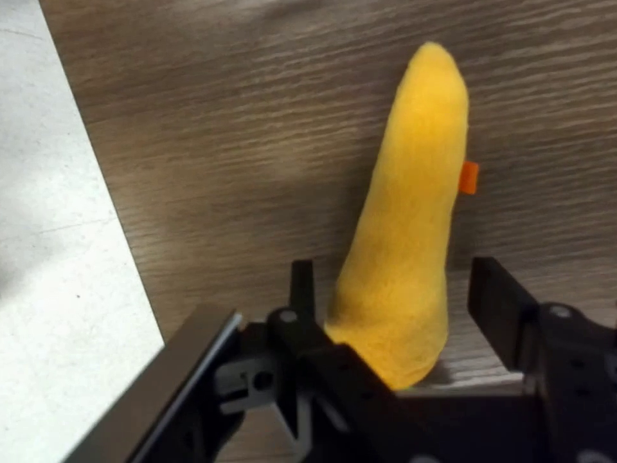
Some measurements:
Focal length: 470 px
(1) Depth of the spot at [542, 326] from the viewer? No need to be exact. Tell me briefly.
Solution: Maybe 12 centimetres.
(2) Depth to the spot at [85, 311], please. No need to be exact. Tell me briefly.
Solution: About 107 centimetres from the camera.
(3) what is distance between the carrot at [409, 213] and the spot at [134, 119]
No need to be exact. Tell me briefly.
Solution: Roughly 11 centimetres in a straight line.
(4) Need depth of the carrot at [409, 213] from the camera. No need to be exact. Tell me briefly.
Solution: Roughly 14 centimetres from the viewpoint.
